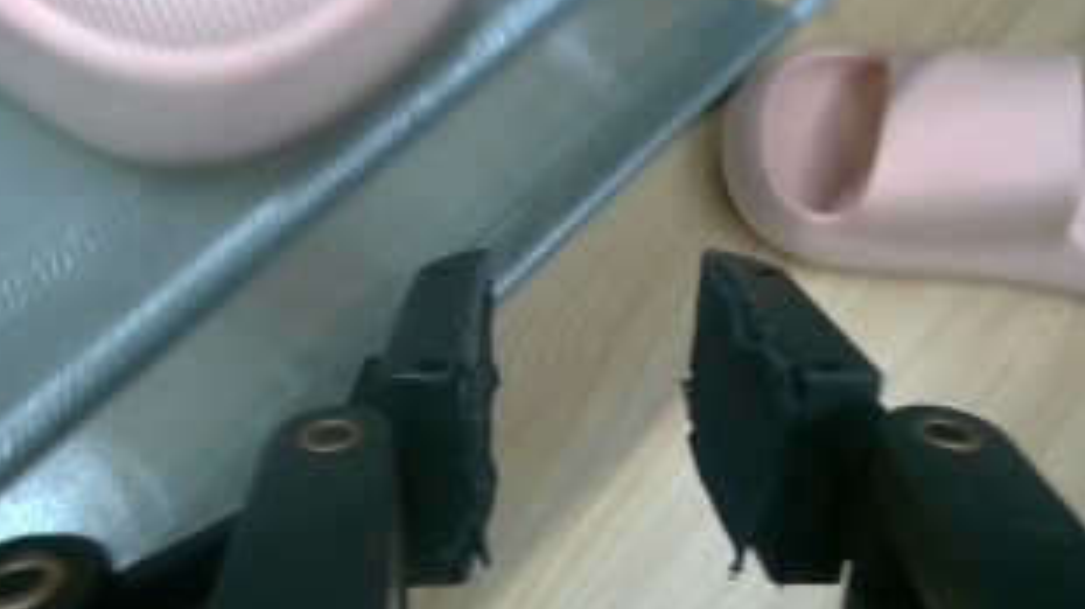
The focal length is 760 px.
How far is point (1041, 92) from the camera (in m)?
0.30
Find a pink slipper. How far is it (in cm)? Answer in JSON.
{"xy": [918, 162], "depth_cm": 30.5}
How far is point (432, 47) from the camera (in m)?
0.14
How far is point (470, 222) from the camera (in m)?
0.34
